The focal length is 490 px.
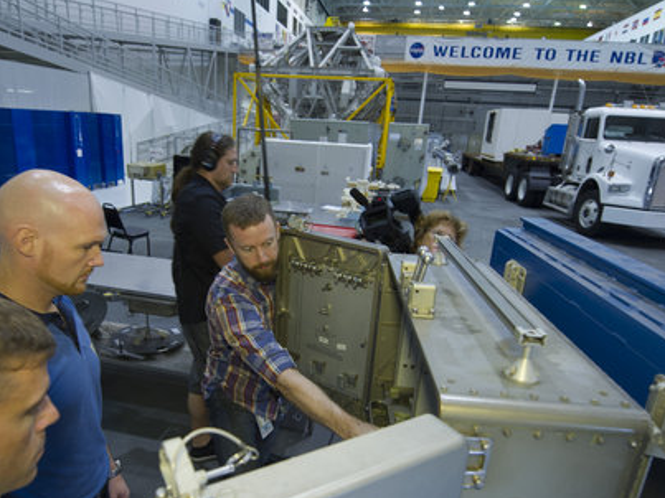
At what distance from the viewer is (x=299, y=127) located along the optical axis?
27.4 feet

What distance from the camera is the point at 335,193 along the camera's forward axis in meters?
6.13

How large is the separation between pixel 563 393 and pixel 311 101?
33.8 feet

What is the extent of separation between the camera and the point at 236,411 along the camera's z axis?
225cm

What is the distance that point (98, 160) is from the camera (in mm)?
10769

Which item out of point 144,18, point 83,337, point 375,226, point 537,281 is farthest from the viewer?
point 144,18

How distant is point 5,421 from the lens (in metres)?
0.74

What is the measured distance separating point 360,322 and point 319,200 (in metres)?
3.87

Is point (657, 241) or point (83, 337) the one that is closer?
point (83, 337)

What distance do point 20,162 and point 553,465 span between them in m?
9.92

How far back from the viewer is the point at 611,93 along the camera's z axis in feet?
78.4

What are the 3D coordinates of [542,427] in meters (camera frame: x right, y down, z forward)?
(0.42, 0.37, 1.00)

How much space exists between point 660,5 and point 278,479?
33250 millimetres

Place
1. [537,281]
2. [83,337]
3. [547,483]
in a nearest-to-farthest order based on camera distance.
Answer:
1. [547,483]
2. [83,337]
3. [537,281]

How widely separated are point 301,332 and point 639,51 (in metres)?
20.0

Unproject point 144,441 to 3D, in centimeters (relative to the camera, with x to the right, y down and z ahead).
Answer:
(-130, 133, 313)

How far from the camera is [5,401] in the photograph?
740 millimetres

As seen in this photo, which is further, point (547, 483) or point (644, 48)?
point (644, 48)

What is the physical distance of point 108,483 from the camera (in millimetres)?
1655

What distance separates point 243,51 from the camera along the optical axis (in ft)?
59.5

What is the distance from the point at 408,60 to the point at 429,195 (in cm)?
744

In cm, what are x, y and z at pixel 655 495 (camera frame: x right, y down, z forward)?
(94, 73, 145)
